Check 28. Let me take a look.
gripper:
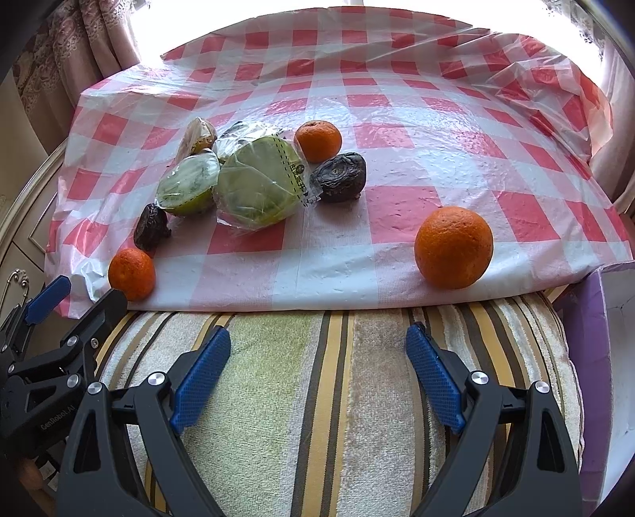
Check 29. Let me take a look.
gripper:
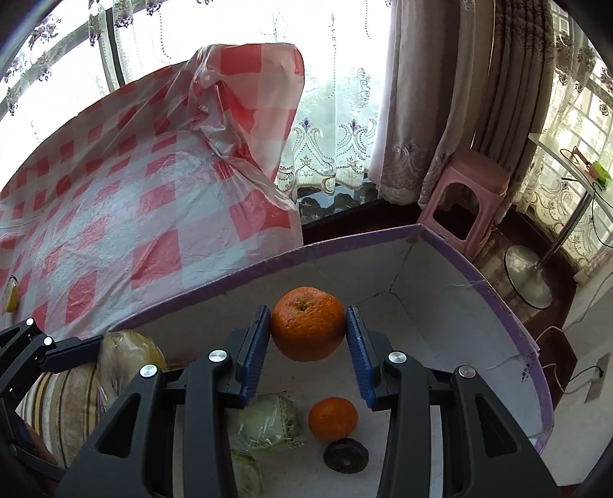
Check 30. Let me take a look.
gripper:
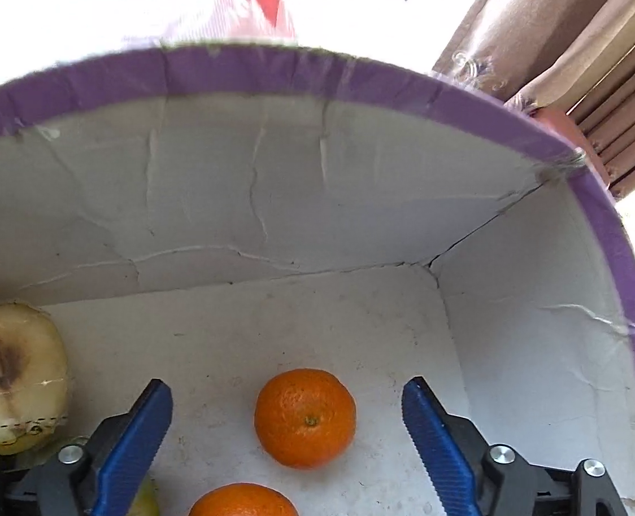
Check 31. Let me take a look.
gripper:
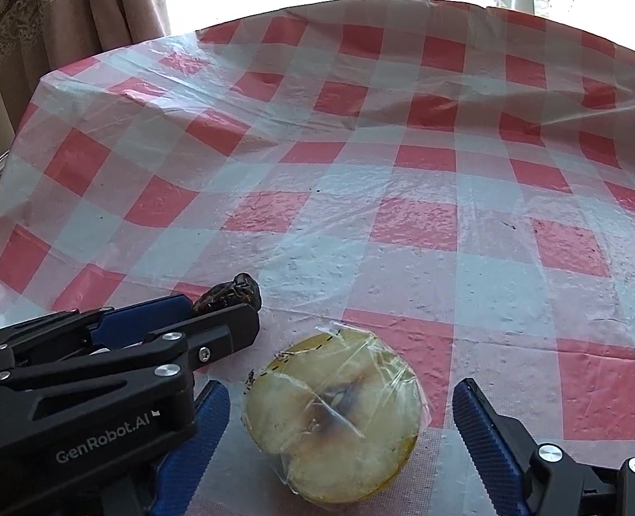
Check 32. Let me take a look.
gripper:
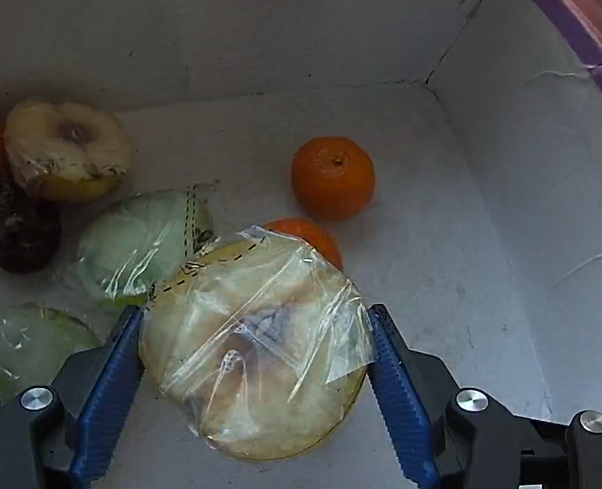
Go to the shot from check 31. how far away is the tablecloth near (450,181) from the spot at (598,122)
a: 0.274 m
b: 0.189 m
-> a
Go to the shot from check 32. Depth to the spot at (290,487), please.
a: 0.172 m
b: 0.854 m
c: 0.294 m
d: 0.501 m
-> a
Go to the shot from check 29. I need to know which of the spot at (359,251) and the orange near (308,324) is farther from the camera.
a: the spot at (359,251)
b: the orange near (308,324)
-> a
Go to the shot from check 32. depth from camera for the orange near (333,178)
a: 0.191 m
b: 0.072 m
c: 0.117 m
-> a
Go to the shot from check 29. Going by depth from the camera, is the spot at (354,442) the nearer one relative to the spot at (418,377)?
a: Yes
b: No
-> b
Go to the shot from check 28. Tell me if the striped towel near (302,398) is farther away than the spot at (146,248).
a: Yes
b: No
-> b
